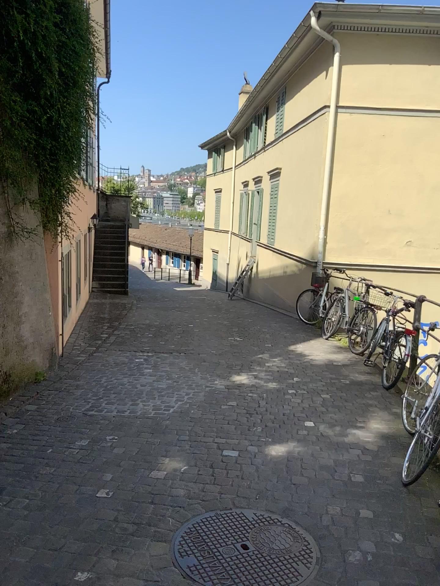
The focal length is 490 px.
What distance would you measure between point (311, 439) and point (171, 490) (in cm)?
128

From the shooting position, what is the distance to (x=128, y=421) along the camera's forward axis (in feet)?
13.1

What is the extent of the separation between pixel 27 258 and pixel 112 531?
10.4ft

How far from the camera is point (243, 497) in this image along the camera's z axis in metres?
2.83

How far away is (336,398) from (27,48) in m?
4.31

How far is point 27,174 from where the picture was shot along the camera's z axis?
452 centimetres

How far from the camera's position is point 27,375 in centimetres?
476

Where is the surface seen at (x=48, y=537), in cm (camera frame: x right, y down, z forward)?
(-84, 120, 237)

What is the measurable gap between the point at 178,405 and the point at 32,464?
1.53 metres

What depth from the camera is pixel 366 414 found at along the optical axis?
14.1 feet

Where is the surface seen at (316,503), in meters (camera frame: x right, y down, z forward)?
(0.54, 1.21, 2.78)

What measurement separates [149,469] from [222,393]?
1762mm

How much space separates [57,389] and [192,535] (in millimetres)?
2742

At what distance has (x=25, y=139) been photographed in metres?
4.54

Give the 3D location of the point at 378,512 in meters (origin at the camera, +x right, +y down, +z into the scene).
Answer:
(0.87, 1.22, 2.69)

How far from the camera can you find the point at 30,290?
4910 millimetres

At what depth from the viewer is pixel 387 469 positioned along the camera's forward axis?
127 inches

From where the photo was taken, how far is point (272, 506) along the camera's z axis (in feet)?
9.02
